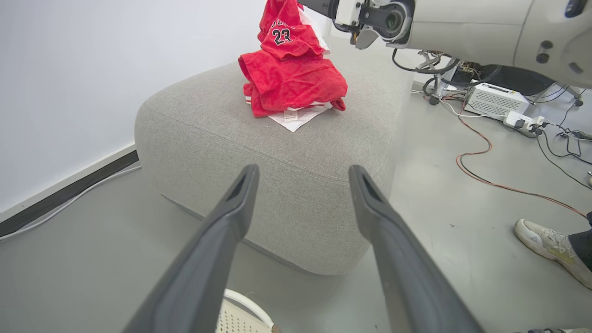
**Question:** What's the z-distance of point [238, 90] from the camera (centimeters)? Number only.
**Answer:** 48.0

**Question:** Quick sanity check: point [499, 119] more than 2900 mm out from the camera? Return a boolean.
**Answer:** false

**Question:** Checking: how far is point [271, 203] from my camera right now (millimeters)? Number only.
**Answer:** 384

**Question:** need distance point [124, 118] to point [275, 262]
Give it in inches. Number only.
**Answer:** 24.1

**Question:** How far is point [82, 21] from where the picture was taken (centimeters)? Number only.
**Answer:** 48.0

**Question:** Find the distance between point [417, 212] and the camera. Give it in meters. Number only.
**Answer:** 0.737

